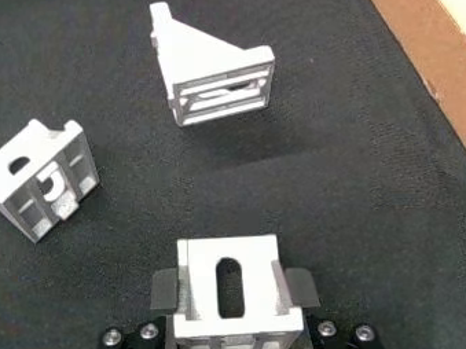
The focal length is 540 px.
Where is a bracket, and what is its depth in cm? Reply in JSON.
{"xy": [36, 179], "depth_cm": 17.2}
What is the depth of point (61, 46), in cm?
25.1
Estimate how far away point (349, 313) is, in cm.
18.6
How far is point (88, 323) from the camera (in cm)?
18.6
